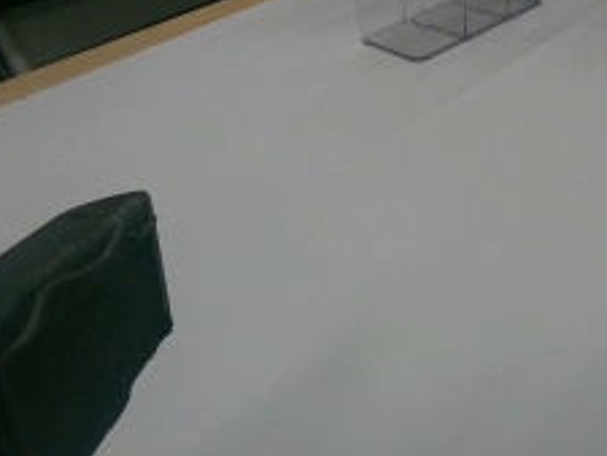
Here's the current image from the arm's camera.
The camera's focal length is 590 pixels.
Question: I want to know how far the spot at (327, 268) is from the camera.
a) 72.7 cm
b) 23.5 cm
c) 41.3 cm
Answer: b

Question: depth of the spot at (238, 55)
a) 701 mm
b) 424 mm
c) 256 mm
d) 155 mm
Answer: b

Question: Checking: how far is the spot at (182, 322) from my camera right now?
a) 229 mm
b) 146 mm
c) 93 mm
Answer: a

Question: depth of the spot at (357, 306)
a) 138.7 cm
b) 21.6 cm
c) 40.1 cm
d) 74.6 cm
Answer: b

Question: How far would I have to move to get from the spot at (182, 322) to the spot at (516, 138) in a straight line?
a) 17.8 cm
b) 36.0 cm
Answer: a

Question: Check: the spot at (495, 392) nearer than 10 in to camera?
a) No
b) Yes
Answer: b

